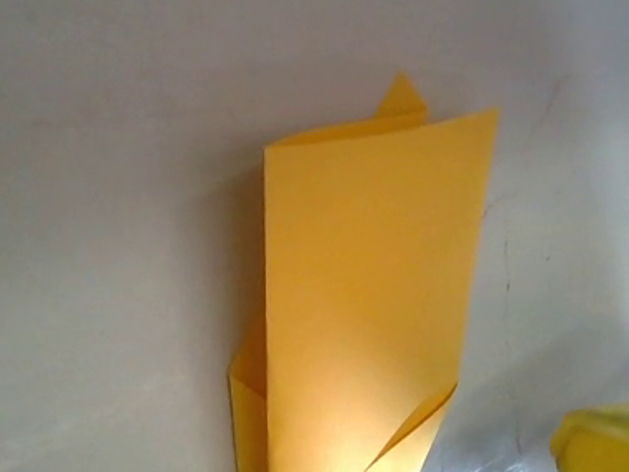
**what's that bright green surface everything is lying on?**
it's not green, it's a greyish white surface

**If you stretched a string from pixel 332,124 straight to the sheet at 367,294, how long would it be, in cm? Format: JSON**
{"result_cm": 4.5}

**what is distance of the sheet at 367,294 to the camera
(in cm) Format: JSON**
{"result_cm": 17.0}

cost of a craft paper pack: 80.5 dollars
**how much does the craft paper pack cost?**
80.5 dollars

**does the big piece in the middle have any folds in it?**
yes, it's folded in several places.

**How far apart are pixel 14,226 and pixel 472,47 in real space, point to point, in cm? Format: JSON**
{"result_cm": 14.6}

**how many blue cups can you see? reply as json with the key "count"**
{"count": 0}

